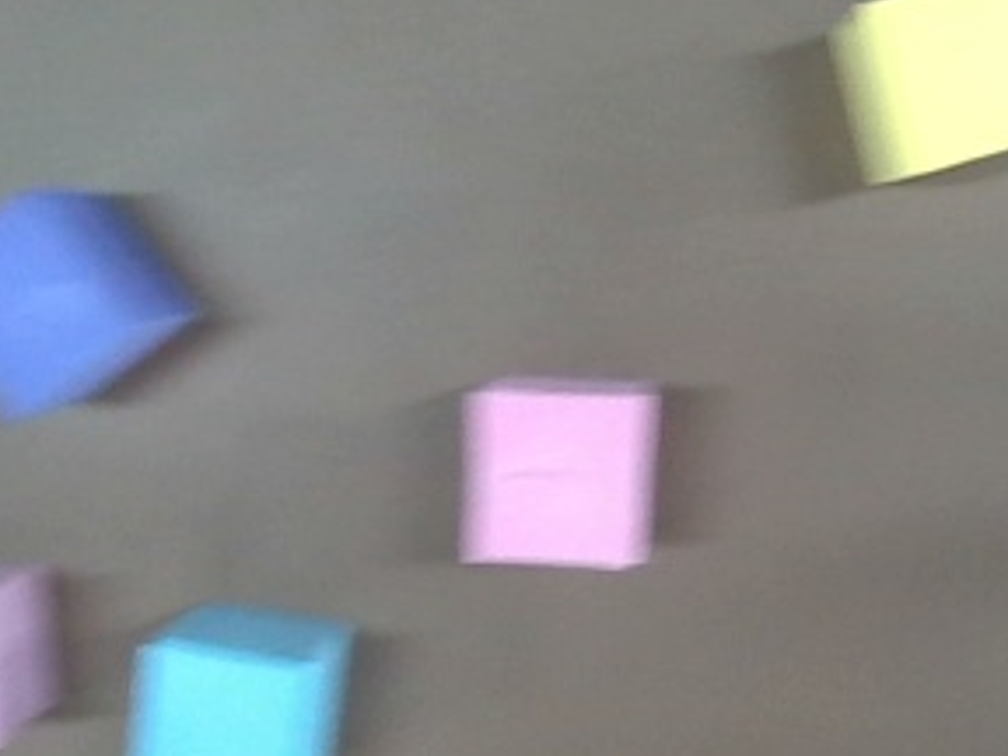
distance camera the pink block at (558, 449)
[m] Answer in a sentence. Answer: Looking through the camera, the pink block at (558, 449) is about 0.490 m away.
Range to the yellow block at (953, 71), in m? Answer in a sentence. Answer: As far as I can tell, the yellow block at (953, 71) is 0.464 m from the camera.
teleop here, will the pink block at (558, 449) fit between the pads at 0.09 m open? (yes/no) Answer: yes
